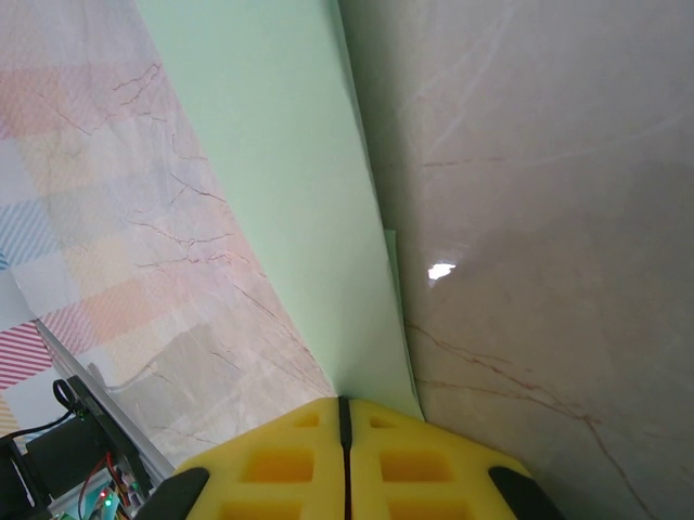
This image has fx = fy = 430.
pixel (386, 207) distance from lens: 0.07 metres
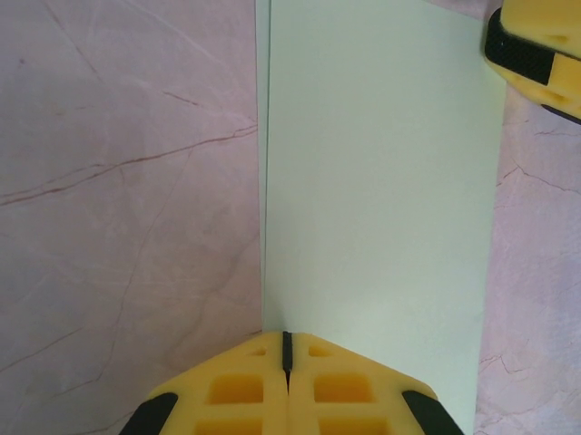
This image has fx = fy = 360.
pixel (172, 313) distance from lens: 0.08 metres
